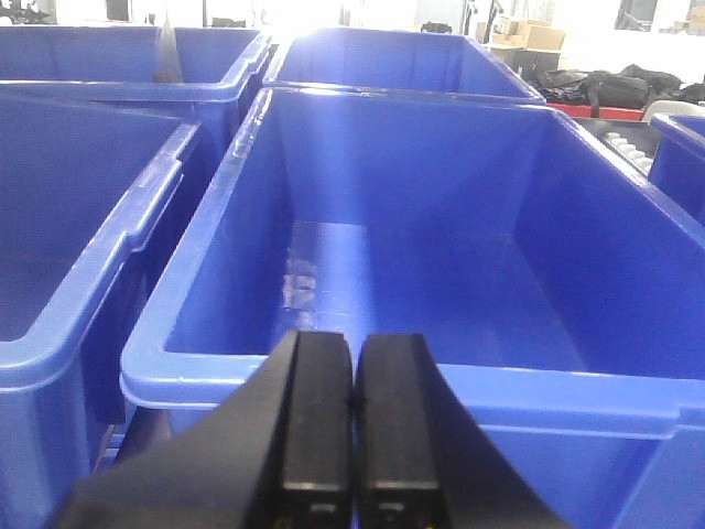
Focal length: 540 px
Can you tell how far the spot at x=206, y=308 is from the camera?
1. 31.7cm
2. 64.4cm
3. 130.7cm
1
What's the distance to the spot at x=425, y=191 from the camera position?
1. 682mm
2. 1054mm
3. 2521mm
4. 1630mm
1
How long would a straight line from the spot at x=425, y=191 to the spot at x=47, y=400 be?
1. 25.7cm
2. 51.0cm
2
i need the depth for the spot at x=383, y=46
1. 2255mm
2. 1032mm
2
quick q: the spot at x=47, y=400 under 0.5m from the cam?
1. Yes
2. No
1
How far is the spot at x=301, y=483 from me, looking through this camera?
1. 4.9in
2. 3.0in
2
